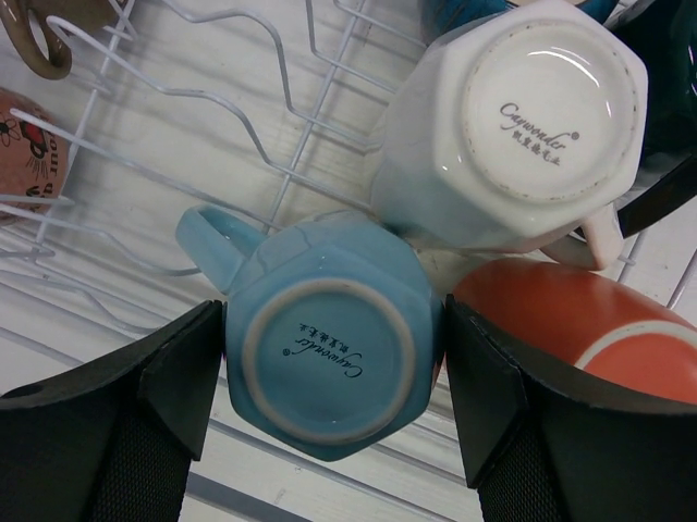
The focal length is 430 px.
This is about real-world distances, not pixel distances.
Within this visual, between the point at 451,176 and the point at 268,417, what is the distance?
8.4 cm

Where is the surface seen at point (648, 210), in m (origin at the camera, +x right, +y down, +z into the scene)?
(0.113, -0.021, 0.162)

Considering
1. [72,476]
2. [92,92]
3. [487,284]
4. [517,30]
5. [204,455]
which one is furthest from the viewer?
[204,455]

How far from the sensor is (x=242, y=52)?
0.239 meters

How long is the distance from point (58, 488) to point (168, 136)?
0.213m

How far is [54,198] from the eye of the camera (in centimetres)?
21.6

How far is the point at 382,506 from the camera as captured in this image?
0.859 ft

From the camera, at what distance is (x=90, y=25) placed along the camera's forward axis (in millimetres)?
203

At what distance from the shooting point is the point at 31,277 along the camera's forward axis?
0.814 feet

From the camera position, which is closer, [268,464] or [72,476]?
[72,476]

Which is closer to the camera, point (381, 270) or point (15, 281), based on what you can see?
point (381, 270)

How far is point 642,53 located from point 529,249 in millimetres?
87

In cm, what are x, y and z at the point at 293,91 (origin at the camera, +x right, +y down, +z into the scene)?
(-3.5, -9.8, 24.1)

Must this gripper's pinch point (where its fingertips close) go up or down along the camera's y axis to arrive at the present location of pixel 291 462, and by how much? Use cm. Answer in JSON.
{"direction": "down", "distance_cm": 9.8}

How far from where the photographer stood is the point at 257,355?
119 millimetres

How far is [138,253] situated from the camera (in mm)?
250

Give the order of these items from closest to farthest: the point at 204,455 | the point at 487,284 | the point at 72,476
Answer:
the point at 72,476
the point at 487,284
the point at 204,455

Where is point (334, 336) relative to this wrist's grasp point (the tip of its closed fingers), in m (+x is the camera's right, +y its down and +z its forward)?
(0.002, -0.004, -0.029)

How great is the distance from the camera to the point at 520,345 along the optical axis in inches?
3.99

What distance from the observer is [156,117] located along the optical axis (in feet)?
0.796

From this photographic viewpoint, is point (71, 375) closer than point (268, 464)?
Yes

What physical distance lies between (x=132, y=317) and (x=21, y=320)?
2.67 inches

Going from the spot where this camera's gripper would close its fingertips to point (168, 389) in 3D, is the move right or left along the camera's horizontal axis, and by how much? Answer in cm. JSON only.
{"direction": "left", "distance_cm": 3.9}

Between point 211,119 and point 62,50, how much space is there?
7.3cm

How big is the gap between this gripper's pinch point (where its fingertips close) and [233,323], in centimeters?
3.8

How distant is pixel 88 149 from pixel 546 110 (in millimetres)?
246

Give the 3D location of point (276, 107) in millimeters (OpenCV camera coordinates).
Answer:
(-45, -90, 242)
